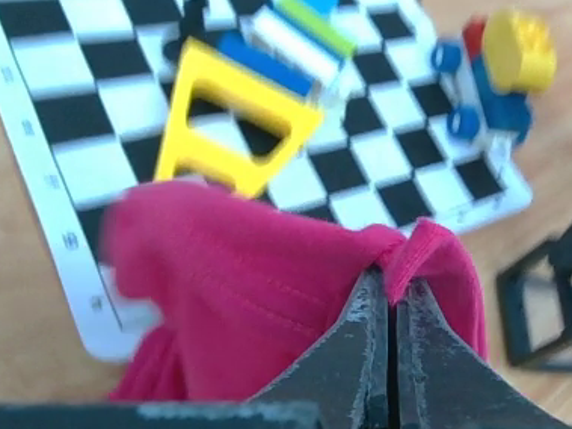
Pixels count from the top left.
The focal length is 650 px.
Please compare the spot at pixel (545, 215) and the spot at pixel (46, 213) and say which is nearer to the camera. the spot at pixel (46, 213)
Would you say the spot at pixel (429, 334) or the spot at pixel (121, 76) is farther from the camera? the spot at pixel (121, 76)
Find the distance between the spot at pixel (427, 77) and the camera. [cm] 51.5 cm
